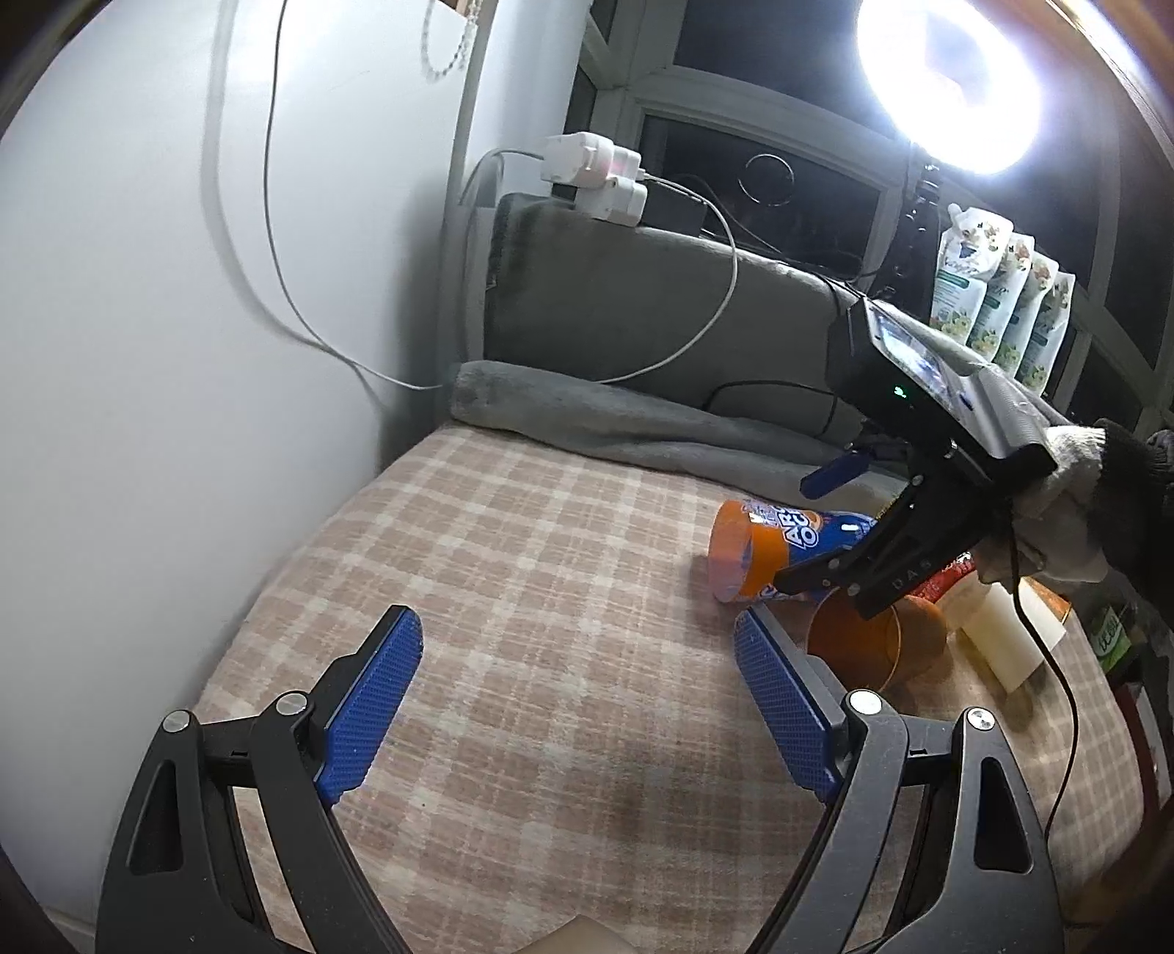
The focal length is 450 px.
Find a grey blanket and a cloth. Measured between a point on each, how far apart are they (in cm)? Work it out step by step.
Grey blanket: pixel (564, 412), depth ≈ 37.1 cm
Cloth: pixel (577, 753), depth ≈ 17.5 cm
Offset across the image ≈ 18.0 cm
Depth offset = 37.1 - 17.5 = 19.6 cm
Distance = √(offset across the image² + depth offset²) = √(18.0² + 19.6²) = 26.6 cm
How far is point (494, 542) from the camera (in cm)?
27.9
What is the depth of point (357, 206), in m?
0.24
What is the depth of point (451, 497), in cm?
30.8
